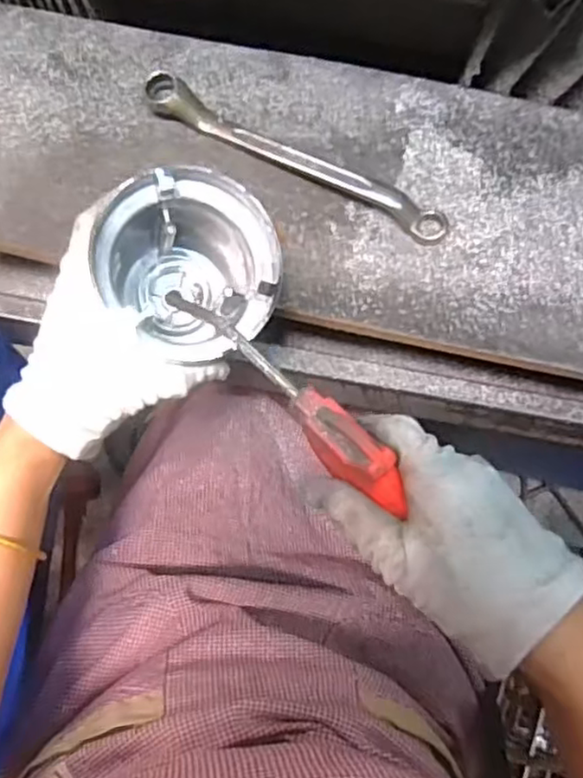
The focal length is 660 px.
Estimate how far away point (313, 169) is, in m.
0.43
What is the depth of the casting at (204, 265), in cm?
35.6
